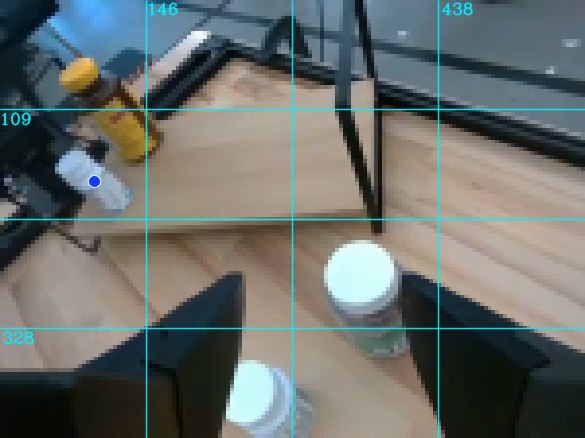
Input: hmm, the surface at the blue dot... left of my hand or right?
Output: left
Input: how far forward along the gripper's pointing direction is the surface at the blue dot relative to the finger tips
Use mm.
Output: 360
